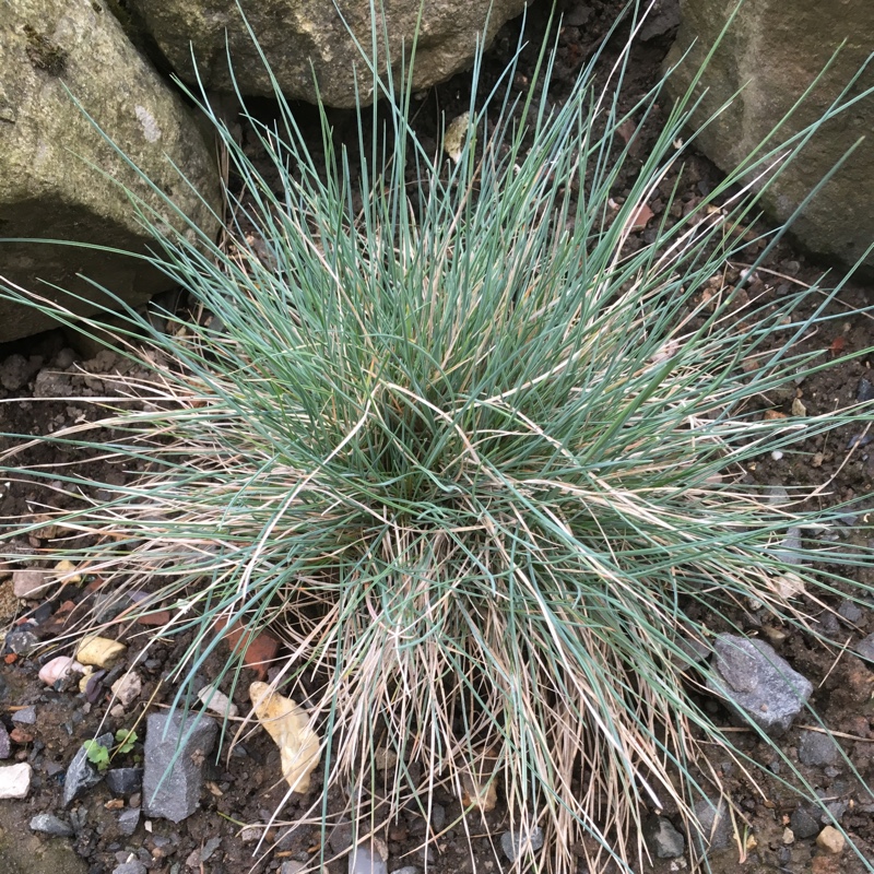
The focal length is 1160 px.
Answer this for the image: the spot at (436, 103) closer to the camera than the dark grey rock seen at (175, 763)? no
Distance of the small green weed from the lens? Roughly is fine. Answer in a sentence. The camera sees the small green weed at a depth of 57 cm.
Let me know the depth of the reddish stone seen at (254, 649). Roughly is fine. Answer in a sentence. The camera is separated from the reddish stone seen at (254, 649) by 59 cm.
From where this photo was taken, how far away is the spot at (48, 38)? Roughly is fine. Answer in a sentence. The distance from the camera to the spot at (48, 38) comes out to 59 cm.
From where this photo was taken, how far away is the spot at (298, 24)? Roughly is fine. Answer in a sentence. The camera depth at the spot at (298, 24) is 64 cm.
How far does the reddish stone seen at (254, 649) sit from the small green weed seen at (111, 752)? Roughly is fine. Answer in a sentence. The straight-line distance between the small green weed seen at (111, 752) and the reddish stone seen at (254, 649) is 8 cm.
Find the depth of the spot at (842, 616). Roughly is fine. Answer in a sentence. The distance between the lens and the spot at (842, 616) is 60 cm.
